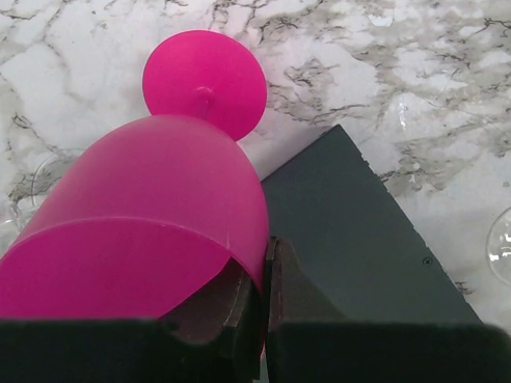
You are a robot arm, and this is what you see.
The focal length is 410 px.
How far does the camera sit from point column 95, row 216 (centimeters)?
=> 9.9
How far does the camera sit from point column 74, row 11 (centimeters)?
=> 27.9
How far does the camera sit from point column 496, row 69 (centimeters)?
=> 25.9
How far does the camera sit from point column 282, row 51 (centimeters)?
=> 27.1
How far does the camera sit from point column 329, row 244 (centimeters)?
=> 24.4
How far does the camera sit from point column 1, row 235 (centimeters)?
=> 31.3
